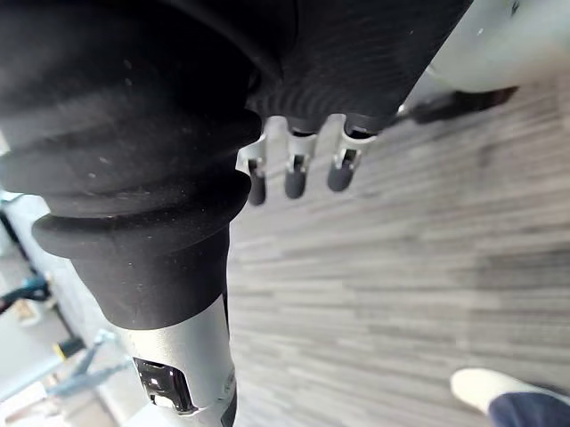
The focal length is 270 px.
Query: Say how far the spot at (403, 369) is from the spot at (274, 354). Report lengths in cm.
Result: 59.1
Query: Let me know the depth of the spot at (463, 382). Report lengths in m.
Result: 0.685
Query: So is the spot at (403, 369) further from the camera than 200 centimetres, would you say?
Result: Nope
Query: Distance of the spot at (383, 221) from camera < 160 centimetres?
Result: Yep
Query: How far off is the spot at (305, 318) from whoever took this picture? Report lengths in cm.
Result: 97.3
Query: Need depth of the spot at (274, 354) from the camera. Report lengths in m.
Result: 1.220
